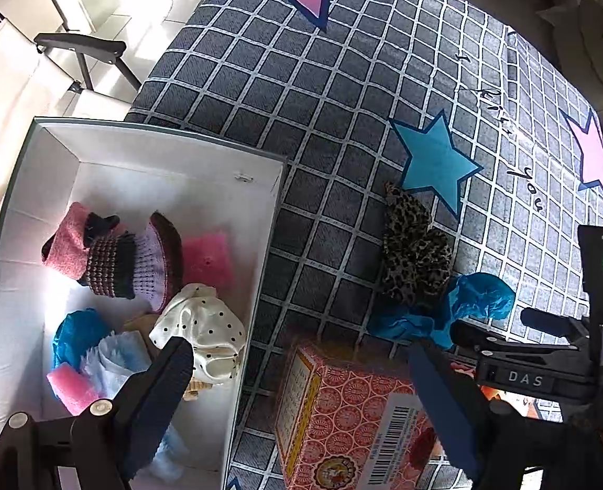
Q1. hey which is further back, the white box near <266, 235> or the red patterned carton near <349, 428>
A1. The white box.

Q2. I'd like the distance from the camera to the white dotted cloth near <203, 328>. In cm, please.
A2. 19.7 cm.

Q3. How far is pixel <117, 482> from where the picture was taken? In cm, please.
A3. 4.5 cm.

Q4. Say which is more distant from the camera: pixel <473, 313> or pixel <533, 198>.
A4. Pixel <533, 198>.

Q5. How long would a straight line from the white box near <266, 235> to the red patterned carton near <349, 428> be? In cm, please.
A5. 12.6 cm.

